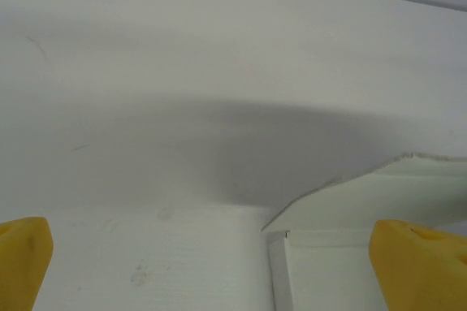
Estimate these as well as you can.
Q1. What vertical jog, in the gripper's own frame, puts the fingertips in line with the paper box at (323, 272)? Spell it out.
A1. down: eighteen centimetres

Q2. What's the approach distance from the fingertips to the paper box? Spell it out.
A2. thirteen centimetres

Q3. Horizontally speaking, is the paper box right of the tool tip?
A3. yep

